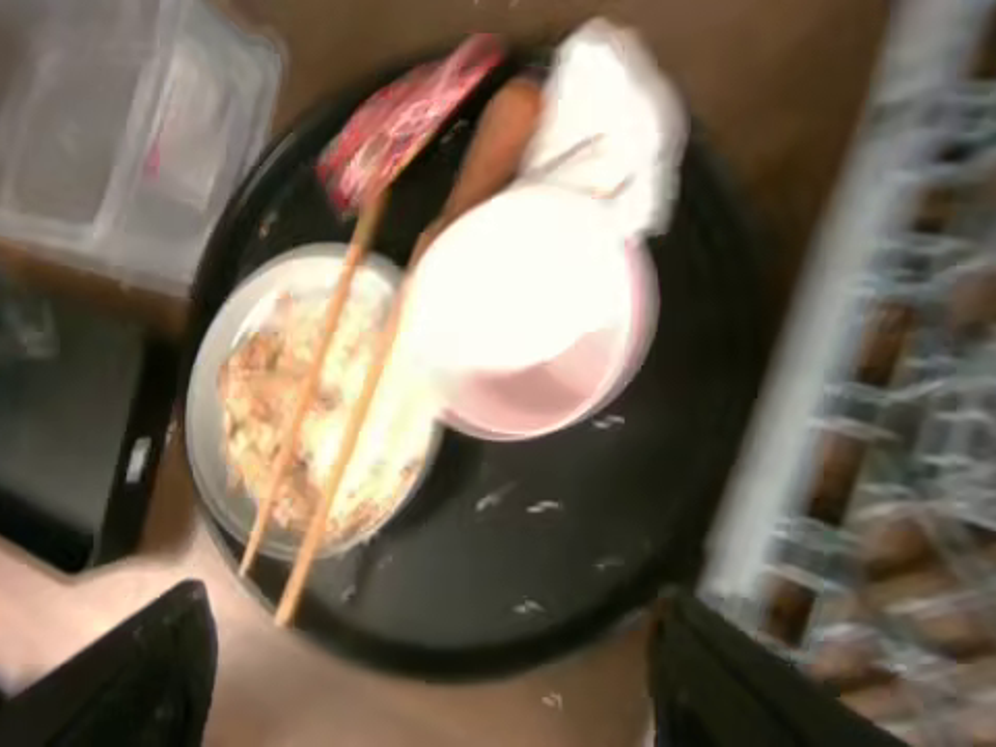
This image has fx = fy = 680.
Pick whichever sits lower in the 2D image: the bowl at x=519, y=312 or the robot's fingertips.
the robot's fingertips
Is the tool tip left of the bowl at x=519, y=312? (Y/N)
Y
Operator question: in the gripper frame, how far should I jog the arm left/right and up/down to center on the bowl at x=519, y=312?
5.4 cm right, 5.5 cm down
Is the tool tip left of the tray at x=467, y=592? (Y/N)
Y
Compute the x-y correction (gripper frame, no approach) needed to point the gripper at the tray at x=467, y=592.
2.5 cm right, 19.3 cm down
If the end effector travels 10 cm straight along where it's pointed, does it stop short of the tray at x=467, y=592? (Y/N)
Y
